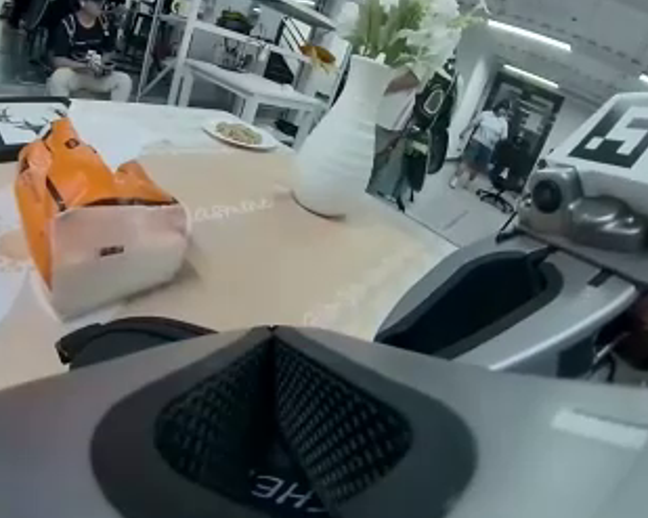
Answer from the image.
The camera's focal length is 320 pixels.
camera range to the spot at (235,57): 231.4 cm.
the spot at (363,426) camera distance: 7.6 cm.
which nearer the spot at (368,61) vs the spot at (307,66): The spot at (368,61).
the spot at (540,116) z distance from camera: 445.1 cm.
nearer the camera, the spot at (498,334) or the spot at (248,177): The spot at (498,334).
